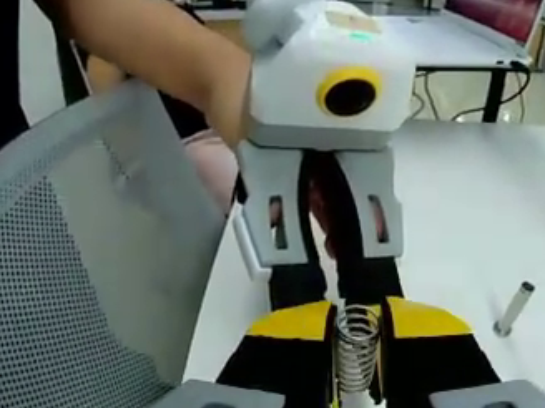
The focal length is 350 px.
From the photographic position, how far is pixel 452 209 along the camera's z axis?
1.208 ft

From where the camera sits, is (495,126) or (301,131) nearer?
(301,131)

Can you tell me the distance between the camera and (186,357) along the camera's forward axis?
0.276m

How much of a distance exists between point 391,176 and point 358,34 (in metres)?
0.080

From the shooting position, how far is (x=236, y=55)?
22.4cm

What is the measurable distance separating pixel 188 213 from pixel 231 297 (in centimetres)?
9.4

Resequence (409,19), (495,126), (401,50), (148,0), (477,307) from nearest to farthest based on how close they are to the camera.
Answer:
(401,50)
(148,0)
(477,307)
(495,126)
(409,19)

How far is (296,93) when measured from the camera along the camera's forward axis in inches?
5.55

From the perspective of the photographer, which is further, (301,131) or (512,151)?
(512,151)

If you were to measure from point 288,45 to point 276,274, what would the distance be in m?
0.096

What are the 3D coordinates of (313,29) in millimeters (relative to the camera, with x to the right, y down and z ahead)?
(14, -69, 126)

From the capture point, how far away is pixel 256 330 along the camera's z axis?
0.314 feet

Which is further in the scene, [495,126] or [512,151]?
[495,126]

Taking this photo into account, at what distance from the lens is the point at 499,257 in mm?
299

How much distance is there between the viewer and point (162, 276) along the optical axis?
0.940 ft

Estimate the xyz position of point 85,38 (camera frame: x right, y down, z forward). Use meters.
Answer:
(-0.171, -0.132, 0.253)

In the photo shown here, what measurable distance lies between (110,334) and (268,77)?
0.671ft

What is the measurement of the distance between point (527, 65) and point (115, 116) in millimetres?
506

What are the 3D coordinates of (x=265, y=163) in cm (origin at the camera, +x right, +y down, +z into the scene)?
(-0.4, -2.0, 17.0)

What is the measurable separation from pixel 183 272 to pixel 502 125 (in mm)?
597

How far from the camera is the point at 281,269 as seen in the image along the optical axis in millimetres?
151

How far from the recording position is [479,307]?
0.846 feet

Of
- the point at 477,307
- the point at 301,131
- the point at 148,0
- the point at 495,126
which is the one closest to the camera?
the point at 301,131
